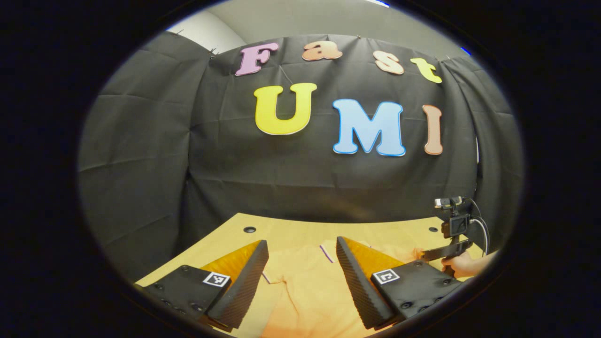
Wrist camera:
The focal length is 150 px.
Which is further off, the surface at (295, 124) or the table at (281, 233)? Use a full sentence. Between the surface at (295, 124) and the table at (281, 233), the one lying at greater depth is the surface at (295, 124).
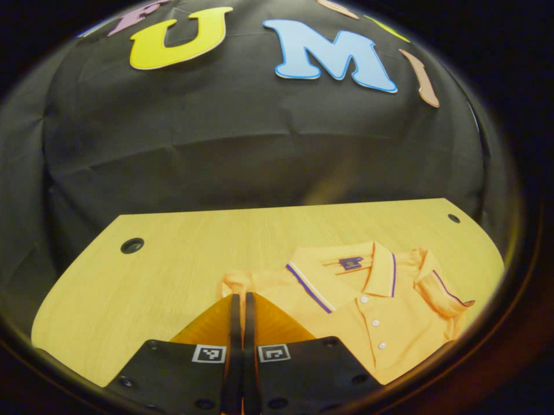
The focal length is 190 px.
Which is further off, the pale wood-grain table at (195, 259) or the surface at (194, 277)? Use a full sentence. Between the pale wood-grain table at (195, 259) and the surface at (194, 277), the one lying at greater depth is the pale wood-grain table at (195, 259).
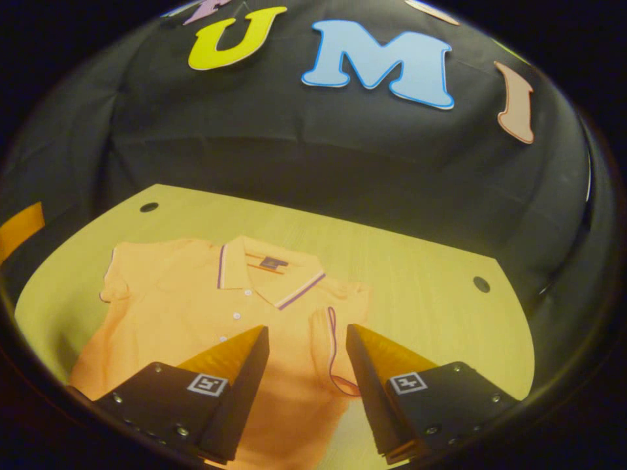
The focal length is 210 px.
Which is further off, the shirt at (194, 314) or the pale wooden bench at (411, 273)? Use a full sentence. Between the shirt at (194, 314) and the pale wooden bench at (411, 273), the one lying at greater depth is the pale wooden bench.
